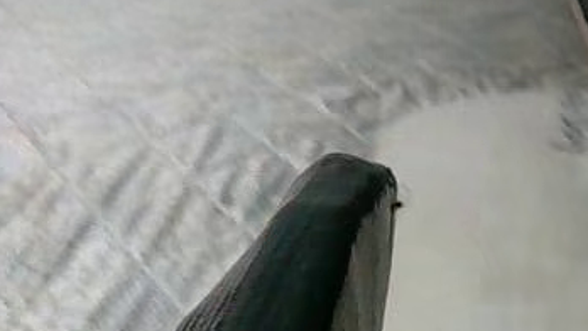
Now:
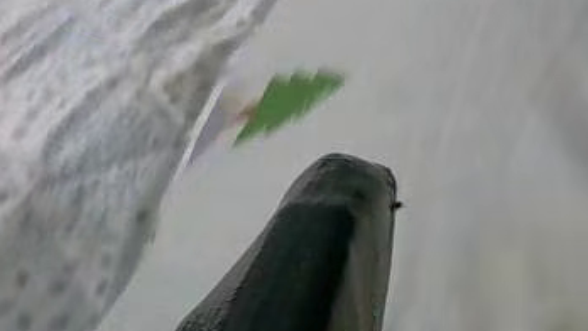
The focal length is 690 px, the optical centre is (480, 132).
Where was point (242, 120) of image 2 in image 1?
out of view
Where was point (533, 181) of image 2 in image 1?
out of view
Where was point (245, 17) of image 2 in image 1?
hidden
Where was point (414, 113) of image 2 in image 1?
out of view
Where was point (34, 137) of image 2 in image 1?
out of view
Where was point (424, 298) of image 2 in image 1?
out of view
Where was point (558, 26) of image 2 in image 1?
out of view
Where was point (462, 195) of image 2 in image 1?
out of view
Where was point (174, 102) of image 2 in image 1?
out of view
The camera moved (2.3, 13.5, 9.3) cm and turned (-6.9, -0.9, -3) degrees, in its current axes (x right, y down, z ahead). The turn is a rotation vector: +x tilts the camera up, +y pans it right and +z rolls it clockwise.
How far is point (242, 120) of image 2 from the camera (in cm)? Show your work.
In image 1: out of view, so can't triangulate
Depth by eye ≈ 27.9 cm
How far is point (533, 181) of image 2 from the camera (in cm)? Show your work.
In image 1: out of view, so can't triangulate
Depth by eye ≈ 21.6 cm
